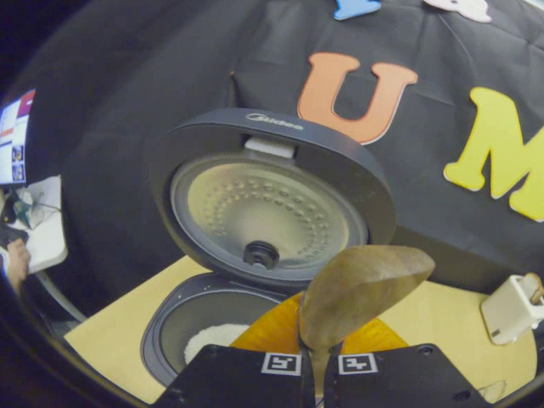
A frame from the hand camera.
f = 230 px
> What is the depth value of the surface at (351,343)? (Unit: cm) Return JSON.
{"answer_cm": 8.0}
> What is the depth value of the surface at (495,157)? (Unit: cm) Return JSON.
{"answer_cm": 35.2}
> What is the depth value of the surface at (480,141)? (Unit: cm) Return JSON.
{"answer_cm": 37.3}
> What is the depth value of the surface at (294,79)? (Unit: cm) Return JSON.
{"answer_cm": 61.2}
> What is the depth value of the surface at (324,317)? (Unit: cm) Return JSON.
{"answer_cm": 7.5}
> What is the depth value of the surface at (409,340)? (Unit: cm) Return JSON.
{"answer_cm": 36.3}
